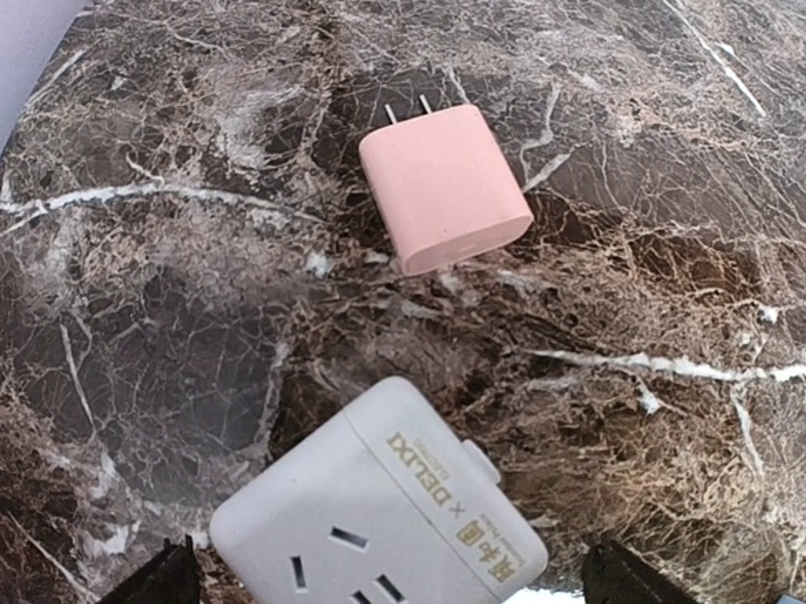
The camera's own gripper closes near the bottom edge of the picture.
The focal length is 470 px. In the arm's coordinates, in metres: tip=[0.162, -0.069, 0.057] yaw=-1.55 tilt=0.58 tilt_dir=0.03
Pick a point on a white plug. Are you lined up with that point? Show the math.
White plug: pixel (377, 541)
Where the gripper would land: (397, 576)
Error right in the image ~ -0.004 m
Error up in the image ~ 0.010 m
Image right, in the arm's axes = (cos(yaw), sin(yaw)) = (cos(-1.55), sin(-1.55)) = (0.021, -1.000)
Image up, in the arm's axes = (-sin(yaw), cos(yaw)) = (1.000, 0.021)
Move = error right * image right + error up * image up = -0.004 * (0.021, -1.000) + 0.010 * (1.000, 0.021) = (0.010, 0.004) m
New position = tip + move = (0.162, -0.069) + (0.010, 0.004) = (0.172, -0.065) m
Length of the move = sqrt(0.010**2 + 0.004**2) = 0.011 m
Lined up (within 0.02 m)? 0.011 < 0.02, so yes
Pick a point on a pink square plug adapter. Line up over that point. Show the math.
Pink square plug adapter: pixel (447, 194)
Where the gripper would land: (397, 576)
Error right in the image ~ 0.016 m
Error up in the image ~ 0.097 m
Image right, in the arm's axes = (cos(yaw), sin(yaw)) = (cos(-1.55), sin(-1.55)) = (0.021, -1.000)
Image up, in the arm's axes = (-sin(yaw), cos(yaw)) = (1.000, 0.021)
Move = error right * image right + error up * image up = 0.016 * (0.021, -1.000) + 0.097 * (1.000, 0.021) = (0.097, -0.014) m
New position = tip + move = (0.162, -0.069) + (0.097, -0.014) = (0.259, -0.083) m
Length of the move = sqrt(0.097**2 + (-0.014)**2) = 0.098 m
Lined up to begin with (within 0.02 m)? 0.098 >= 0.02, so no
